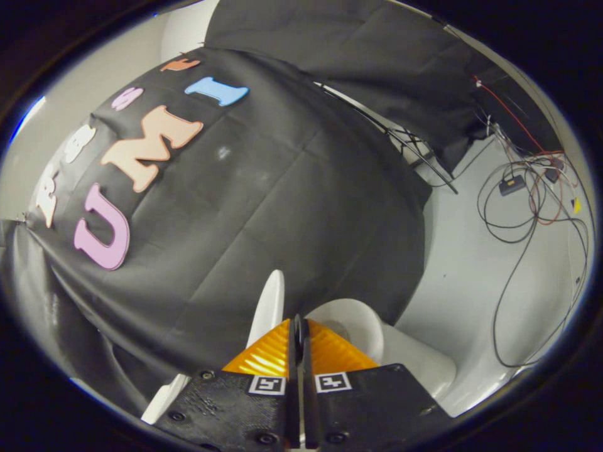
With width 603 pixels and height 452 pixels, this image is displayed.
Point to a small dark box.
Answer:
(512, 184)

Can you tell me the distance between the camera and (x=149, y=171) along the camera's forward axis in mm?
515

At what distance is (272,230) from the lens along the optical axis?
56.2cm

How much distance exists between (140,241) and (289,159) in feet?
1.87

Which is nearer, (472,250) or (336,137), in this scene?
(472,250)

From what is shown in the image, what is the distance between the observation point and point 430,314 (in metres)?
0.47

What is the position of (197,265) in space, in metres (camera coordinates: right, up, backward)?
(-0.302, -0.131, -0.522)

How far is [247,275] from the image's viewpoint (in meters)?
0.54

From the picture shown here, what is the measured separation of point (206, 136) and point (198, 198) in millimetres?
252

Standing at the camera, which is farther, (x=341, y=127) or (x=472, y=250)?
(x=341, y=127)

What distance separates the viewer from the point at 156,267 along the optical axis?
1.641 feet

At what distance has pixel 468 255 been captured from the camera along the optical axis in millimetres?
454

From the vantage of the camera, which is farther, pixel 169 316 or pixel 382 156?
pixel 382 156

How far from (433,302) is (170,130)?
1.12 metres

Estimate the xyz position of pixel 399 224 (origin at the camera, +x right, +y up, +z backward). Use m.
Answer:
(0.331, 0.008, -0.632)

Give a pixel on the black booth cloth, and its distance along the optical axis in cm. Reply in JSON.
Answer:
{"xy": [271, 201], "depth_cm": 56.9}

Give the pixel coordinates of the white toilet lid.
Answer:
[269,306]

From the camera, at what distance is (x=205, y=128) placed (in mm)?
560

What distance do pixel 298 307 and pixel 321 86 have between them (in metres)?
1.00

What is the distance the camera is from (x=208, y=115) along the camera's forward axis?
0.57 metres
